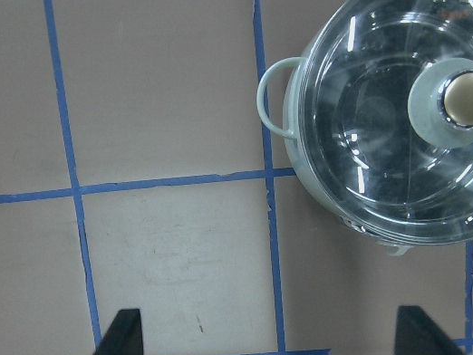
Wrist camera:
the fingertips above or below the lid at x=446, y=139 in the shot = Below
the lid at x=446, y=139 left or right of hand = Right
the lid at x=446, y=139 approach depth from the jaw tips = 19.2 centimeters
